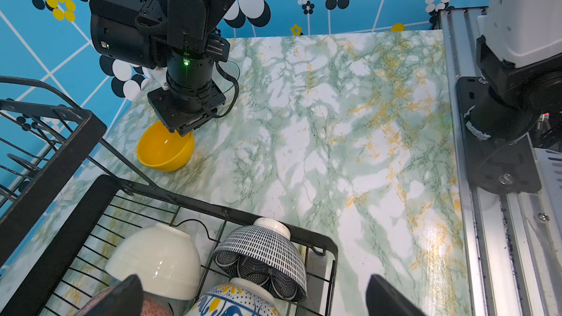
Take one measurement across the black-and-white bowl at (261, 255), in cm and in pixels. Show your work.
Real size: about 9.0 cm
Edge pixels: (226, 236), (306, 273)
Size in pixels = sqrt((306 - 226)^2 + (273 - 236)^2) = 88 px
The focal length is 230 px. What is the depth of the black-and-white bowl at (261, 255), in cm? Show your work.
Depth = focal length * real size / size in pixels = 230 * 9.0 / 88 = 23.5 cm
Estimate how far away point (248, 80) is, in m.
0.552
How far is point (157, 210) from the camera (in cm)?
41.9
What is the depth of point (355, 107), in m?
0.433
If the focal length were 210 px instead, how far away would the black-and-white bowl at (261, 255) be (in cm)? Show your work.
Depth = focal length * real size / size in pixels = 210 * 9.0 / 88 = 21.5 cm
